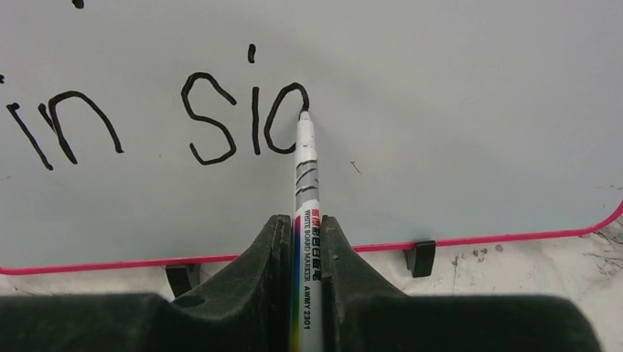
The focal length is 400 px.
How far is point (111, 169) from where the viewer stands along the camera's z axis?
0.211 meters

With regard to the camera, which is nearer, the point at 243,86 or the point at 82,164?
the point at 243,86

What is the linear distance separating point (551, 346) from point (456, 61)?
6.95 inches

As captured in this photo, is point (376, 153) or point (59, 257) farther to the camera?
point (59, 257)

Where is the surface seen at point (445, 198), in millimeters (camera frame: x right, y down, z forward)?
(82, 14, 240)

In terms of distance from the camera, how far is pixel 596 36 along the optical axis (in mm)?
182

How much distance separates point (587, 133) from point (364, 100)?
5.17 inches

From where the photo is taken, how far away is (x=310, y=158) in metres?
0.162

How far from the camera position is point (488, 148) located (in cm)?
21.9

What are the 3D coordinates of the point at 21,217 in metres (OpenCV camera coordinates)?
(-0.163, 0.023, 0.225)

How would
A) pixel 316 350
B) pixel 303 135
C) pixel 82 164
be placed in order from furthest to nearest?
pixel 82 164
pixel 303 135
pixel 316 350

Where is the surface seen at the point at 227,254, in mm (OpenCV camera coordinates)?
(-53, 50, 255)

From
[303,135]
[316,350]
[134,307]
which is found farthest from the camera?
[303,135]

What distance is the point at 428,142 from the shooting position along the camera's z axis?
0.699ft

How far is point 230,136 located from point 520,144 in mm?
159

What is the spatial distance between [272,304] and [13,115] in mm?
176

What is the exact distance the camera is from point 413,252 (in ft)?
0.872

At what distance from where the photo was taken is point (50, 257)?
24.5 cm

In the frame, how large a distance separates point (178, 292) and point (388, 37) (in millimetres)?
195

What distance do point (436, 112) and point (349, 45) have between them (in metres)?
0.059

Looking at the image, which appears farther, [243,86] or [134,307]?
[243,86]

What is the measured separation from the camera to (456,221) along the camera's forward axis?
0.252 m

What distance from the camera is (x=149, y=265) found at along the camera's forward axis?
25.6 centimetres
